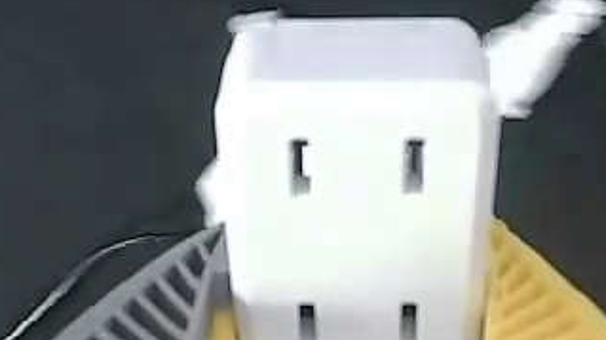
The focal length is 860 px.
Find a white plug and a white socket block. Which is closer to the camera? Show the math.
White plug: pixel (530, 48), depth ≈ 25.5 cm
White socket block: pixel (358, 124), depth ≈ 10.1 cm
Comparison: 10.1 < 25.5
Answer: white socket block
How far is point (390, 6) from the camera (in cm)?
27.9
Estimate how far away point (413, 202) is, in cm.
10.6
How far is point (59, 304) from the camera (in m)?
0.342
